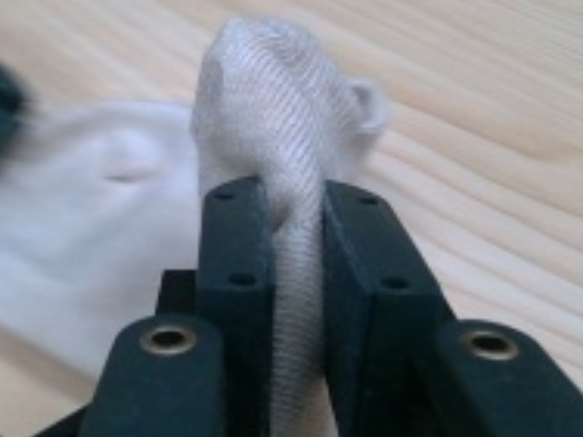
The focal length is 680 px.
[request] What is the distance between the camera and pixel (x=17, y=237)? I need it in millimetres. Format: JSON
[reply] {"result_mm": 159}
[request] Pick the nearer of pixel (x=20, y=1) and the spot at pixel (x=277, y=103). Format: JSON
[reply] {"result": "spot at pixel (x=277, y=103)"}
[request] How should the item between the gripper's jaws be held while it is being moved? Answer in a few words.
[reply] Firmly, without pulling or snagging it.
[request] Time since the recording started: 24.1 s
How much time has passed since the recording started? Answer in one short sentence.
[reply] 24.1 seconds have passed since the recording started.
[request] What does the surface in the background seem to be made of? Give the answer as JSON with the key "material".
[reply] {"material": "wood"}
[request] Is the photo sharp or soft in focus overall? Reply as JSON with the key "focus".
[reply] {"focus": "soft"}
